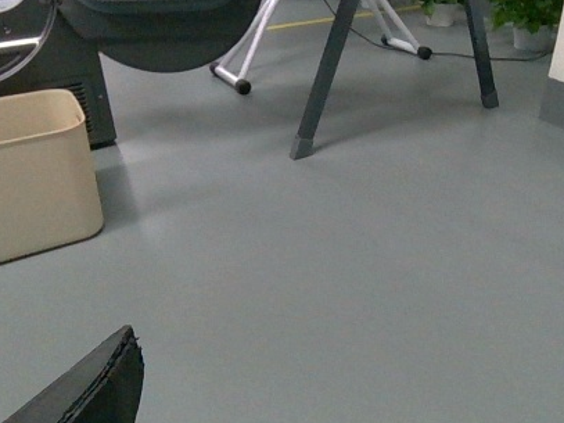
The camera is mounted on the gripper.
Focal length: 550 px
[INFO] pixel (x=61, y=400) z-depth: 8cm
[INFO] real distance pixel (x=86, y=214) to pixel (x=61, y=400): 107cm
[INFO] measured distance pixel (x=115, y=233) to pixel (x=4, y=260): 20cm
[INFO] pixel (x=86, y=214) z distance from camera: 110cm
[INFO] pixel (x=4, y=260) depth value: 106cm
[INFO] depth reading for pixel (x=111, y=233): 112cm
